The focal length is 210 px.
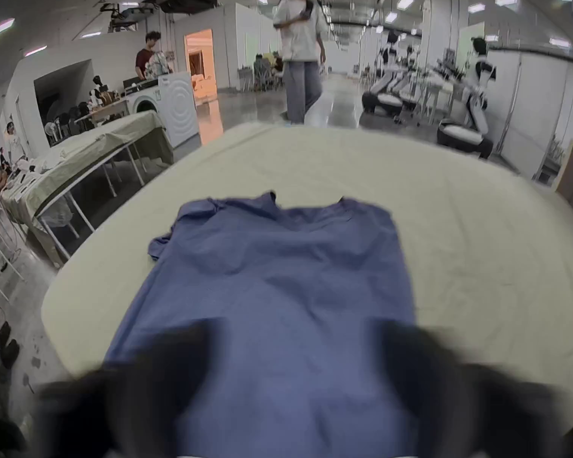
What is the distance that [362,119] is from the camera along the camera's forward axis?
116.73 inches

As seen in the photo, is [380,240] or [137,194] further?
[137,194]

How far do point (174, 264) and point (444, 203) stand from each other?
613 millimetres

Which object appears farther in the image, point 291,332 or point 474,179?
point 474,179

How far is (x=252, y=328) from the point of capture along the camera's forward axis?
0.258 meters

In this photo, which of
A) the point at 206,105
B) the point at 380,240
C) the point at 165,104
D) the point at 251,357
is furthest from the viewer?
the point at 206,105

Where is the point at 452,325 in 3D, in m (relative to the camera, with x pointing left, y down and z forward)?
(-0.233, 0.139, 0.222)

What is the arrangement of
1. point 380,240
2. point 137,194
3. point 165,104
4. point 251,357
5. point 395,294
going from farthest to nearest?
point 165,104 → point 137,194 → point 380,240 → point 395,294 → point 251,357

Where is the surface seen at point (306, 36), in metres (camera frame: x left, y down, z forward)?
(-0.184, -2.117, 1.715)

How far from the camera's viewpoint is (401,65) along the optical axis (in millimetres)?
2558

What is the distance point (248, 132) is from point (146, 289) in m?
0.782

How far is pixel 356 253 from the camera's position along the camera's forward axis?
1.099ft

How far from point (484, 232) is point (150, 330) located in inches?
26.58

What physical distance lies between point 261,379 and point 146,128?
5.589 feet

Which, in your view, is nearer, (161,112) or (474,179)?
(474,179)

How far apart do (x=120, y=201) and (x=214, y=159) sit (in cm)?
133.2

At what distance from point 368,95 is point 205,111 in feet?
10.641

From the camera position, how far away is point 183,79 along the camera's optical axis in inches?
72.97

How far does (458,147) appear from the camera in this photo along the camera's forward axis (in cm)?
181.7

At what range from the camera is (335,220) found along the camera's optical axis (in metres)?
0.404

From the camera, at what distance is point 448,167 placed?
0.607 m

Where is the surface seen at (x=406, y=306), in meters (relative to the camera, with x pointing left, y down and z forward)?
(-0.168, 0.110, 0.258)

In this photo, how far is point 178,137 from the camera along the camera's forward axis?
2105 mm
